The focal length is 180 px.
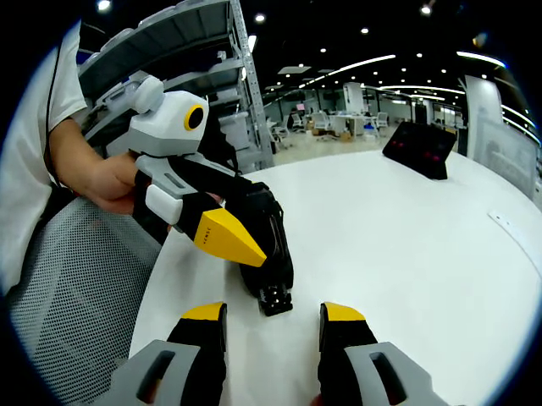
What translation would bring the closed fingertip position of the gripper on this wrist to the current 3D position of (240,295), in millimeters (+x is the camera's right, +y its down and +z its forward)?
(-37, 19, 39)

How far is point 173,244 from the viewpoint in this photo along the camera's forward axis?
0.267 meters

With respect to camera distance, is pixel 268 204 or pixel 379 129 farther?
pixel 379 129

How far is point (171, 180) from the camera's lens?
126 millimetres

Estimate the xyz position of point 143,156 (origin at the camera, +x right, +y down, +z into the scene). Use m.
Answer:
(-0.112, -0.050, 0.119)

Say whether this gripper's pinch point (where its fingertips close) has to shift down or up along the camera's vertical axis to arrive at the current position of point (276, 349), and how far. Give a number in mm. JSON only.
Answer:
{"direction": "down", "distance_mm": 41}

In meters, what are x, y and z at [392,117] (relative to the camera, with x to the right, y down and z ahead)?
(3.657, -3.014, 3.998)

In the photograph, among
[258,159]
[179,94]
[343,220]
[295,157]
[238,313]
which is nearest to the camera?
[179,94]

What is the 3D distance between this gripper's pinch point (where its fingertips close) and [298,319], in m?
0.031

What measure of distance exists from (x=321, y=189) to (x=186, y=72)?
884mm

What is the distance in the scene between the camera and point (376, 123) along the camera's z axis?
12.994 feet

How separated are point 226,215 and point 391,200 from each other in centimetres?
25.5

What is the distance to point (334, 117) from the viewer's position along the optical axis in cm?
413.0

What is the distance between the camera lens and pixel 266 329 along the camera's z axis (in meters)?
0.126

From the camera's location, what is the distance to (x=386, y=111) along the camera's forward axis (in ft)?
13.423

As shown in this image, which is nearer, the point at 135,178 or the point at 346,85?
the point at 135,178

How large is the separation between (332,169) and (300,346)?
1.272ft

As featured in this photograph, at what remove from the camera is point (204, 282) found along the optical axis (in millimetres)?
186

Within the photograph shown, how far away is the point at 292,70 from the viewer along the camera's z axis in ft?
13.447

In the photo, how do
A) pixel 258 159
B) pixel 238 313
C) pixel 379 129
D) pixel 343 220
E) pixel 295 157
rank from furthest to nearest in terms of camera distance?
pixel 379 129 > pixel 295 157 > pixel 258 159 > pixel 343 220 > pixel 238 313

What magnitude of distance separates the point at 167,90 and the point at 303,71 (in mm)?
5329

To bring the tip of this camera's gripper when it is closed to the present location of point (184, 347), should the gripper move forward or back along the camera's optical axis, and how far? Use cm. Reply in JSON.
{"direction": "back", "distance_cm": 7.1}

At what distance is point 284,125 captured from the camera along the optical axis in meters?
5.166

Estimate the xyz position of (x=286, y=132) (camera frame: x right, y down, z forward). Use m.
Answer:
(0.402, -2.508, 5.018)

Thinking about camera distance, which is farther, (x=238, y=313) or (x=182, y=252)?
(x=182, y=252)

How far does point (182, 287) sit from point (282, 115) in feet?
19.668

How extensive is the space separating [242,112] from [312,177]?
868 mm
